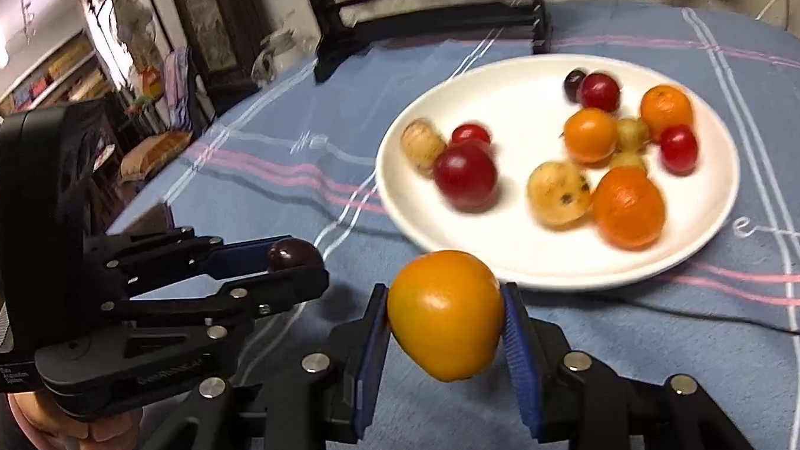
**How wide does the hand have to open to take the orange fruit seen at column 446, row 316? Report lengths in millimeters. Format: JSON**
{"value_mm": 35}

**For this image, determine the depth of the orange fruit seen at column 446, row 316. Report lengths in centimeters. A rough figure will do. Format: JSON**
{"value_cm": 10}

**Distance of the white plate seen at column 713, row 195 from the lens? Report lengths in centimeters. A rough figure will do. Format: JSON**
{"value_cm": 18}

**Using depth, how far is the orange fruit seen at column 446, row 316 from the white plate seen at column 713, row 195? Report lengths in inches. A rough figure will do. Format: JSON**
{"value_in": 7}

